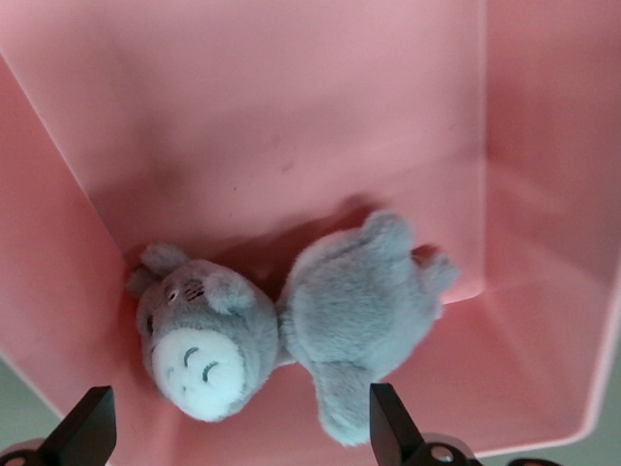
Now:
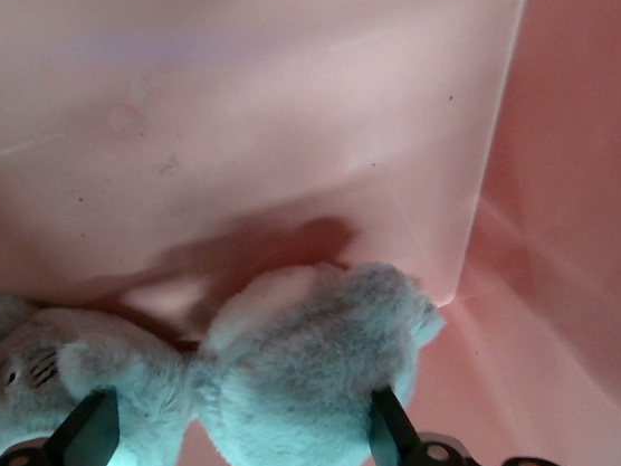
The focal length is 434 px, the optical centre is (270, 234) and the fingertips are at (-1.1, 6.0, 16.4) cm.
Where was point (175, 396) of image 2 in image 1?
[272, 329]
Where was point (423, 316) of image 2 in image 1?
[441, 266]
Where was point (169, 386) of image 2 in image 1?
[269, 320]
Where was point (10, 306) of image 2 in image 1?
[175, 253]
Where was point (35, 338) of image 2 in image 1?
[190, 272]
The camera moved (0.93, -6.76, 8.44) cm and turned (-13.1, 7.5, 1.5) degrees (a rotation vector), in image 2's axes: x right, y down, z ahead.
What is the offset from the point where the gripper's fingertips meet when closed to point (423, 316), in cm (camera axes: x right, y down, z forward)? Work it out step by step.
In image 1: (441, 266)
Lens distortion: small
Without the rotation = (441, 266) rotated by (13.1, -7.5, -1.5) degrees = (379, 163)
Shift in y = 163 − 316 = -153 px
Pixels from centre = 163 − 234 = -71 px
Depth = (focal length × move down − pixels from centre × move ahead) / shift = (434 × (-6.76) − (-71) × 8.44) / (-153) = (-2933.84 − (-599.24)) / (-153) = -2334.6 / (-153) = 15.3 cm
Right of the camera = (x − centre x) × depth / focal length = (423 − 270) × 15.3 / 434 = 5.4 cm
Down from the camera = (y − centre y) × depth / focal length = (316 − 234) × 15.3 / 434 = 2.9 cm
Offset = (right, down, depth) − fingertips = (5.4, 2.9, 15.3) − (-1.1, 6.0, 16.4) = (6.5, -3.1, -1.1) cm
Would the fingertips close on that exact spot? no
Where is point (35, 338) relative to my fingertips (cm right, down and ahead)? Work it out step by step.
In image 1: (190, 272)
Lens distortion: small
Without the rotation = (190, 272) rotated by (13.1, -7.5, -1.5) degrees = (128, 175)
Shift in y = 175 − 338 = -163 px
Pixels from centre = 175 − 234 = -59 px
Depth = (focal length × move down − pixels from centre × move ahead) / shift = (434 × (-6.76) − (-59) × 8.44) / (-163) = (-2933.84 − (-497.96)) / (-163) = -2435.88 / (-163) = 14.9 cm
Right of the camera = (x − centre x) × depth / focal length = (35 − 270) × 14.9 / 434 = -8.1 cm
Down from the camera = (y − centre y) × depth / focal length = (338 − 234) × 14.9 / 434 = 3.6 cm
Offset = (right, down, depth) − fingertips = (-8.1, 3.6, 14.9) − (-1.1, 6.0, 16.4) = (-7.0, -2.4, -1.5) cm
Would the fingertips close on that exact spot? no
